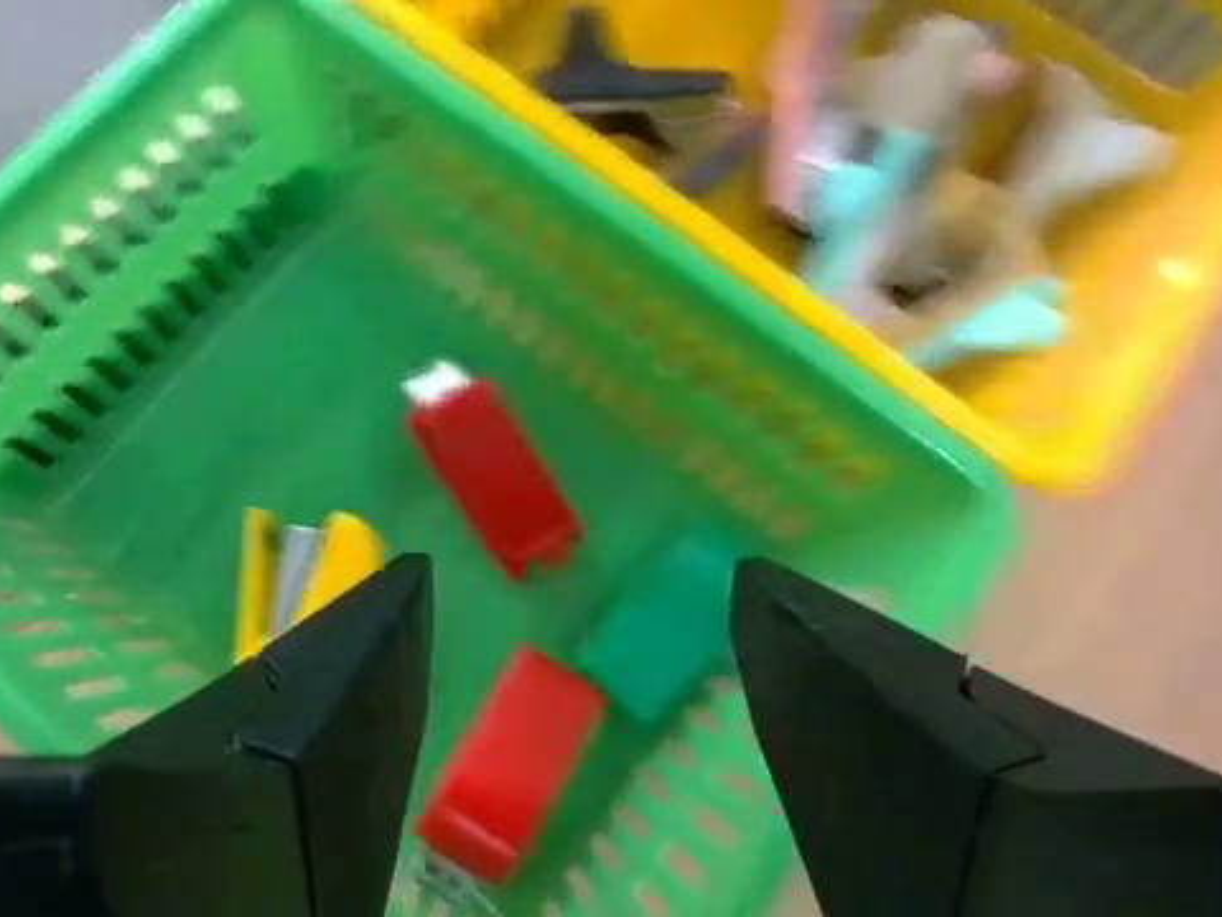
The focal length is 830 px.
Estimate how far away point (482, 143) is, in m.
0.133
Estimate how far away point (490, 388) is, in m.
0.159
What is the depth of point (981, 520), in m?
0.114
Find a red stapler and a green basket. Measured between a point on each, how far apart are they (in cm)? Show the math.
Red stapler: at (487, 477), depth ~ 15.6 cm
Green basket: at (77, 360), depth ~ 15.3 cm
Offset across the image ~ 7.9 cm
Depth offset = 15.6 - 15.3 = 0.3 cm
Distance = sqrt(offset across the image**2 + depth offset**2) = sqrt(7.9**2 + 0.3**2) = 7.9 cm
